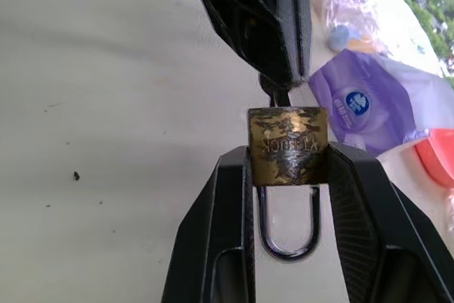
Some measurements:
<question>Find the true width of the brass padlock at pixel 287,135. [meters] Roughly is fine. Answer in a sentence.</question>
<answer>The width across the brass padlock at pixel 287,135 works out to 0.02 meters.</answer>
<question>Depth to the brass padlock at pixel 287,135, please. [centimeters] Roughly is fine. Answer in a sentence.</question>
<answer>The depth of the brass padlock at pixel 287,135 is 10 centimeters.</answer>
